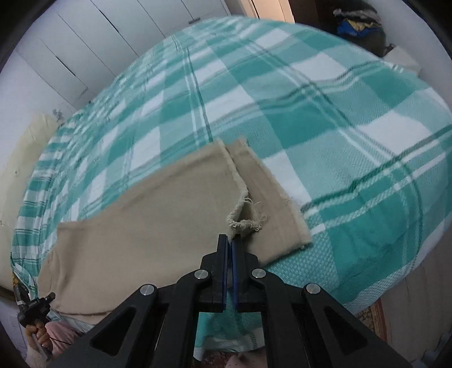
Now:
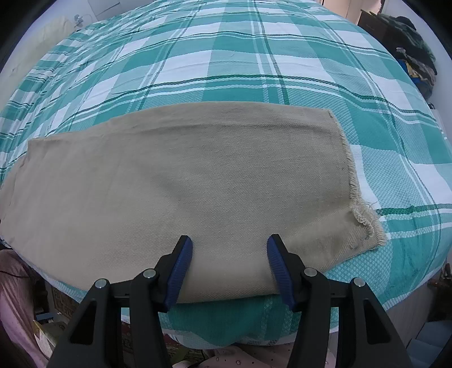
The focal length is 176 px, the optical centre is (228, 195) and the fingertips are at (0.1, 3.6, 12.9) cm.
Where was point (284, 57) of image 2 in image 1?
[212, 102]
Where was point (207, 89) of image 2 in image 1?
[161, 164]
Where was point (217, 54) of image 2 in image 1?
[164, 128]
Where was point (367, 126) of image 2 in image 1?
[294, 124]
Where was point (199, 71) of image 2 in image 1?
[155, 150]
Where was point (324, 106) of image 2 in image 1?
[245, 133]
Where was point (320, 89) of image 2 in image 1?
[241, 118]
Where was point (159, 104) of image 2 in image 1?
[134, 186]
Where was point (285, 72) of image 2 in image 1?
[212, 118]
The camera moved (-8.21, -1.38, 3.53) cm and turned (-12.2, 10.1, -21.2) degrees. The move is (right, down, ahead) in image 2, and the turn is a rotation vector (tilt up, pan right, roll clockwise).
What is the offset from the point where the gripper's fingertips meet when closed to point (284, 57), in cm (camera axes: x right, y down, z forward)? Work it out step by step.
Same point in image 1: (212, 102)
Lens distortion: too large to triangulate
Estimated depth ≈ 18.4 cm
Right of the camera ≈ 8.0 cm
Down from the camera ≈ -19.6 cm
Offset = (right, down, depth) - fingertips = (8.0, -19.6, 18.4) - (0.1, 3.6, 12.9) = (7.9, -23.2, 5.5) cm
Would the fingertips close on that exact spot? no
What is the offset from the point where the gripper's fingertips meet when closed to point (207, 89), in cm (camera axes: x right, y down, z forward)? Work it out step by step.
Same point in image 1: (161, 164)
Lens distortion: large, but it mostly cancels out here
With the camera's turn undone = (161, 164) rotated by (12.2, -10.1, 21.2) degrees = (142, 86)
Shift in x = 142 - 207 = -65 px
Pixels from centre = 142 - 228 = -86 px
Depth = (focal length × move right - pixels from centre × move ahead) / shift = (176 × (-8.21) - (-86) × 3.53) / (-65) = (-1444.96 - (-303.58)) / (-65) = -1141.38 / (-65) = 17.6 cm
Right of the camera ≈ -2.4 cm
Down from the camera ≈ -12.2 cm
Offset = (right, down, depth) - fingertips = (-2.4, -12.2, 17.6) - (0.1, 3.6, 12.9) = (-2.5, -15.8, 4.7) cm
Would the fingertips close on that exact spot? no
